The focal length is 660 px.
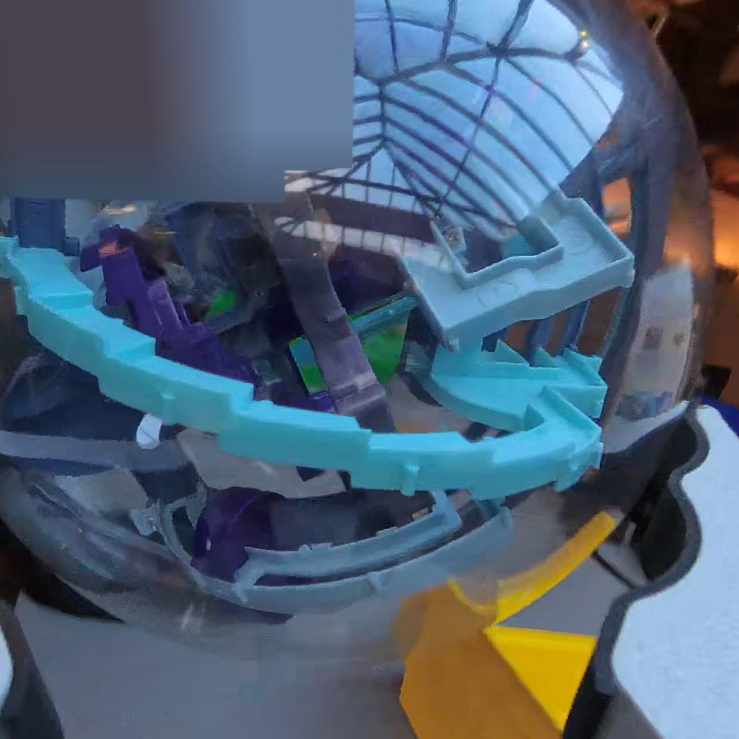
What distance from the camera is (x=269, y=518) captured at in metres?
0.099

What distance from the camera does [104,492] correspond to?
0.326 feet

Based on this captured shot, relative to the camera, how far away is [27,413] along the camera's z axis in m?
0.098

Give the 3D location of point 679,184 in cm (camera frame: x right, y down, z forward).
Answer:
(4.7, -2.8, 10.9)

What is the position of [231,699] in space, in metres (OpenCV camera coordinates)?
(-0.079, 0.186, 0.350)

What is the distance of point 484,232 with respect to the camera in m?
0.101

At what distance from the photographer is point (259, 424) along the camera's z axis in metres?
0.086

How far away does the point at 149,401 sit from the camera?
86mm

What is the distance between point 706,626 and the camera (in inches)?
2.99

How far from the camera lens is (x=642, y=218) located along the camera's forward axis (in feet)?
0.349

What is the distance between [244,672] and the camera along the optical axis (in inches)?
14.84
